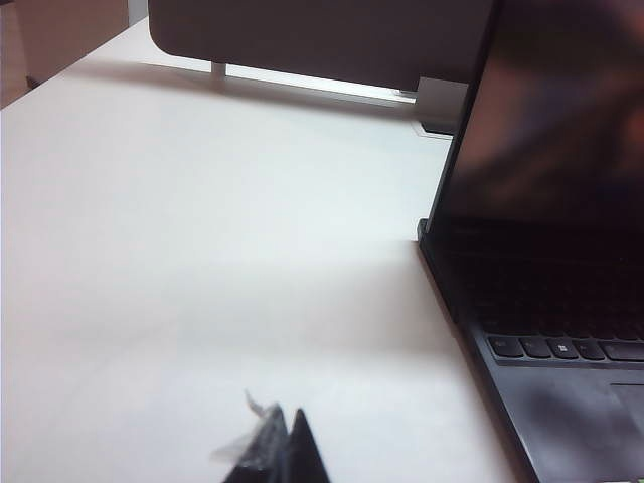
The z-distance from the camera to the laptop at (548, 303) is 34 cm.
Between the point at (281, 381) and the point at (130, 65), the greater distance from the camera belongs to the point at (130, 65).
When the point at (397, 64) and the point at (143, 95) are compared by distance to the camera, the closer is the point at (143, 95).
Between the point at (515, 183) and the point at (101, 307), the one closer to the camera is the point at (101, 307).
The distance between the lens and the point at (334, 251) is 38 cm.
